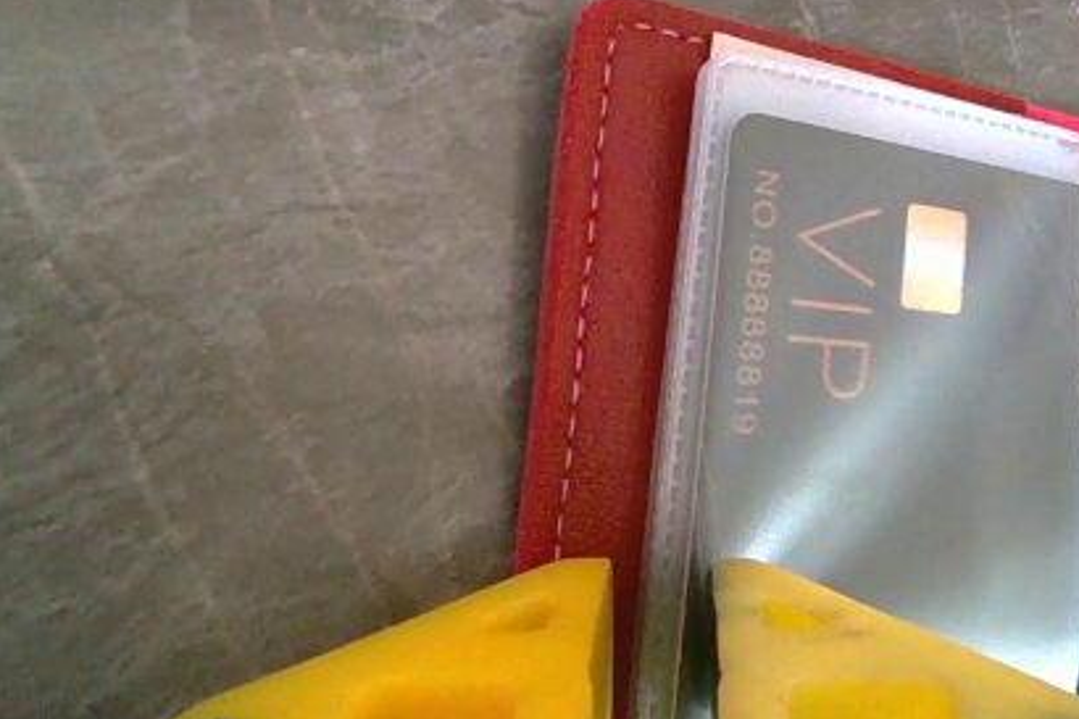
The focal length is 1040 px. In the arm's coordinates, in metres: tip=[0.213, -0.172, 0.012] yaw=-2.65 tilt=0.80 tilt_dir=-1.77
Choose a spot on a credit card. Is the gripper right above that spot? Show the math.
Credit card: at (903, 396)
Spot straight below the gripper: (666, 623)
Offset right in the picture ≈ 0.027 m
Offset up in the picture ≈ 0.020 m
Picture right, in the arm's axes = (cos(yaw), sin(yaw)) = (cos(-2.65), sin(-2.65)) = (-0.882, -0.472)
Picture up, in the arm's axes = (-sin(yaw), cos(yaw)) = (0.472, -0.882)
Move = offset right × picture right + offset up × picture up = 0.027 × (-0.882, -0.472) + 0.020 × (0.472, -0.882) = (-0.014, -0.030) m
Target = tip + move = (0.213, -0.172) + (-0.014, -0.030) = (0.199, -0.202) m
Length of the move = √((-0.014)² + (-0.030)²) = 0.033 m
Lined up (within 0.02 m)? 0.033 ≥ 0.02, so no
